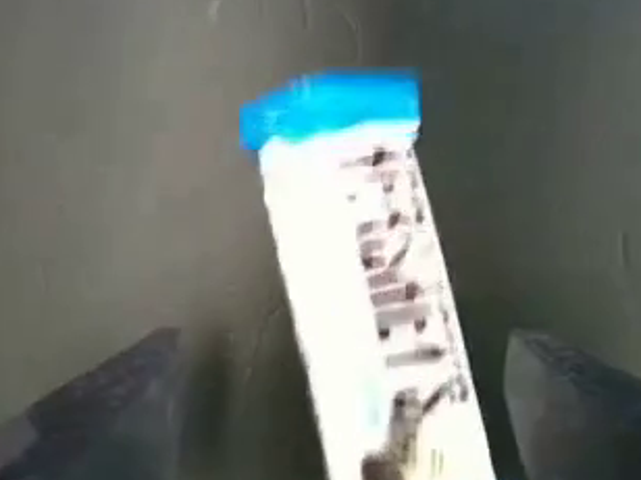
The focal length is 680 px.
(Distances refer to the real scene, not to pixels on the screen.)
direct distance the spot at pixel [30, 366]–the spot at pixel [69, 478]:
8 cm.
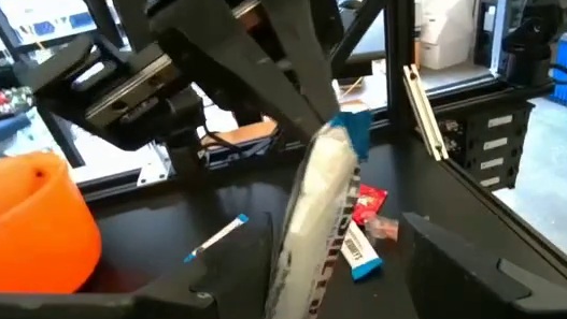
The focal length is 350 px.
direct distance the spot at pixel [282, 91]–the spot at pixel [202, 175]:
46 cm.
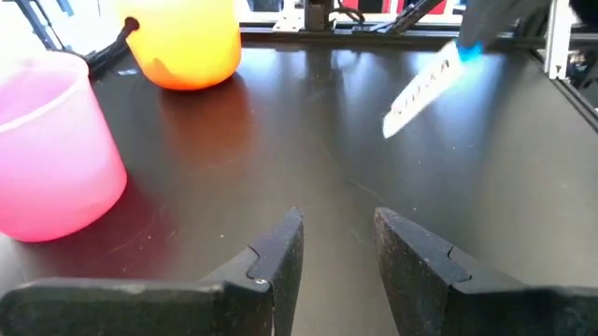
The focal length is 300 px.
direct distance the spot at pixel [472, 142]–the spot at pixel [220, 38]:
34 cm.
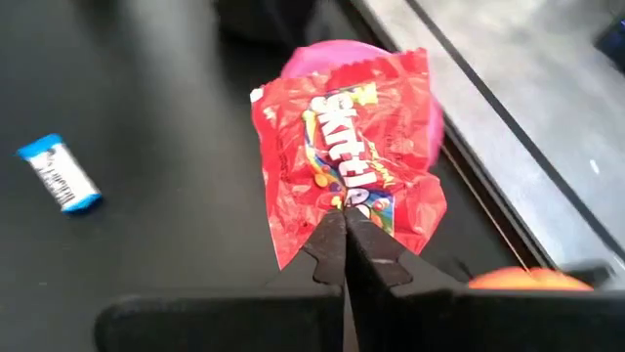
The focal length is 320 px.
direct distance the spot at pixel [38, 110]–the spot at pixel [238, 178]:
23 cm.
